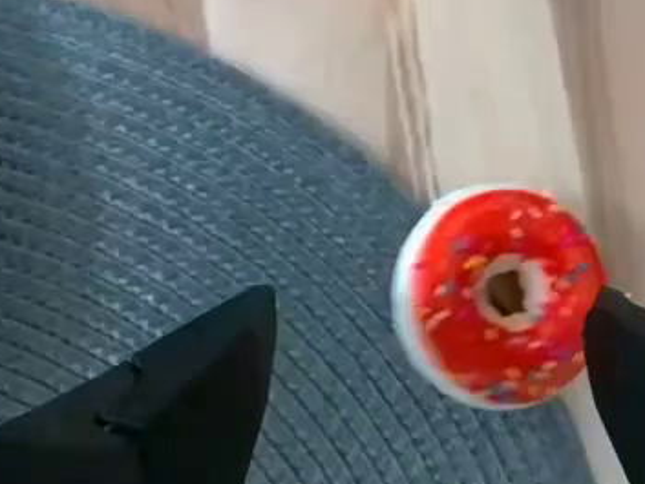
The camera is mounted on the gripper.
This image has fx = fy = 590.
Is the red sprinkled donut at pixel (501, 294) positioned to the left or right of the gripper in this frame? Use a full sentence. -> The lateral correction needed for the red sprinkled donut at pixel (501, 294) is to the right.
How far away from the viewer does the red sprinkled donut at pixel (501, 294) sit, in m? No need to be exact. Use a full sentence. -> From the viewpoint of this photo, the red sprinkled donut at pixel (501, 294) is 0.11 metres away.
